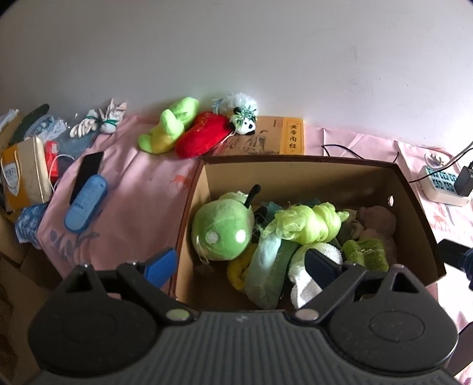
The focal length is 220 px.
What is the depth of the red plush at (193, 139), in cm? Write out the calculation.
Physical size ~ 14.7 cm
Opposite edges: (176, 153), (225, 116)
Size in pixels = sqrt((225 - 176)**2 + (153 - 116)**2) = 61 px
Depth = focal length * physical size / size in pixels = 220 * 14.7 / 61 = 53.0 cm
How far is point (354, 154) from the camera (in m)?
0.49
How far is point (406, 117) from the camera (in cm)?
47.4
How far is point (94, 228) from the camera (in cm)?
37.0
